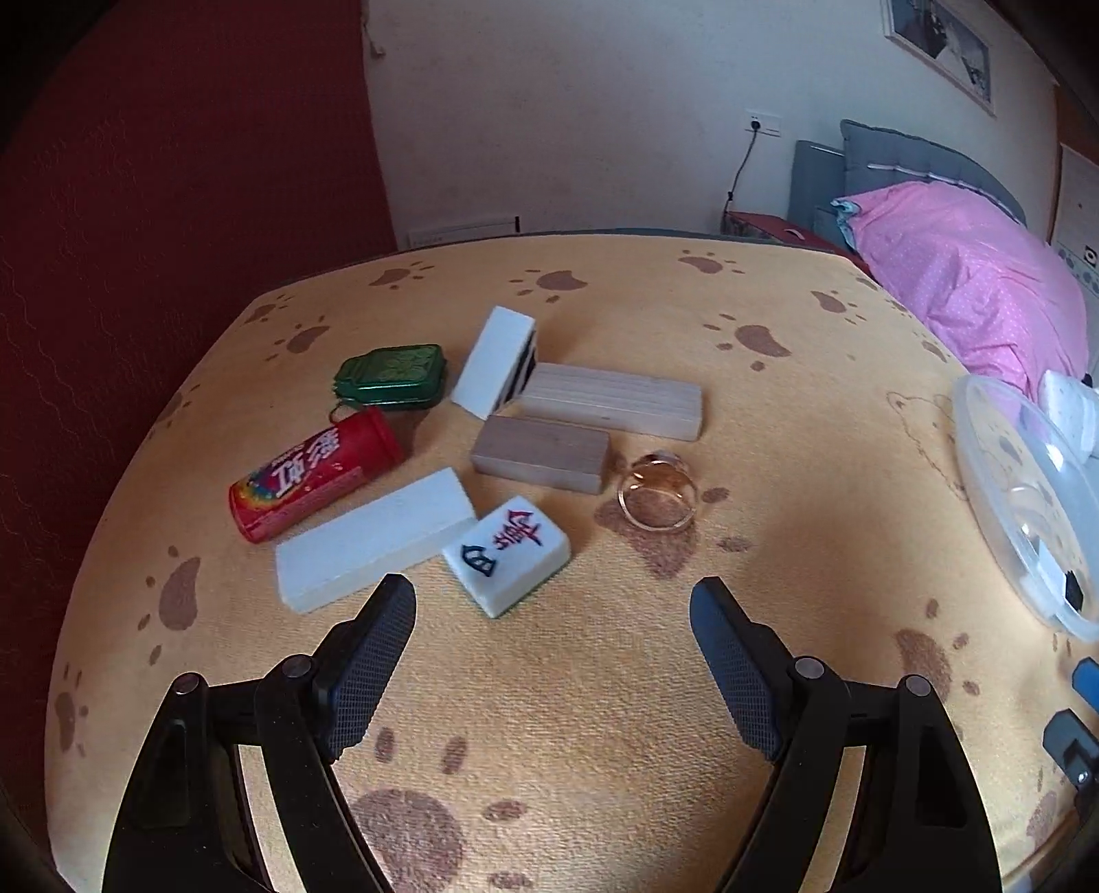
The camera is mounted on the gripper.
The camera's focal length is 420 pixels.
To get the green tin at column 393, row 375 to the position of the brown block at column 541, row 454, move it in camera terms 8.3 centimetres to the right, 4.5 centimetres down and 3.6 centimetres back.
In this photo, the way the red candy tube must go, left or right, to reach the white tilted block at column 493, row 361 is right.
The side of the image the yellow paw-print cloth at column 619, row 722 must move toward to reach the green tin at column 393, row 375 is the left.
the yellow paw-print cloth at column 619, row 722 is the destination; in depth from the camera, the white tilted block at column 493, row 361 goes closer
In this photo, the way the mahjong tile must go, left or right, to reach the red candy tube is left.
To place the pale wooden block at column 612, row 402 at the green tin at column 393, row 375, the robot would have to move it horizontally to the left in the image.
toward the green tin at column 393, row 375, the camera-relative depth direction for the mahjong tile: farther
